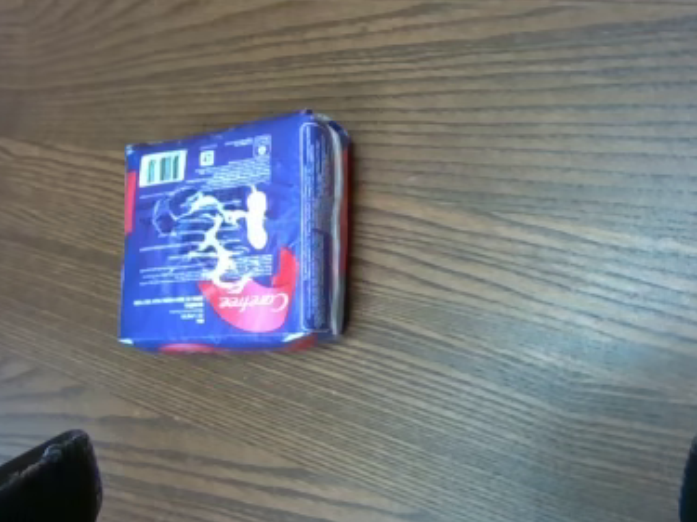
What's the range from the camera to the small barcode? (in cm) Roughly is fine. 34
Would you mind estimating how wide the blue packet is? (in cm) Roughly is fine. 13
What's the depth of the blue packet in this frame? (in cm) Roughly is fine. 31
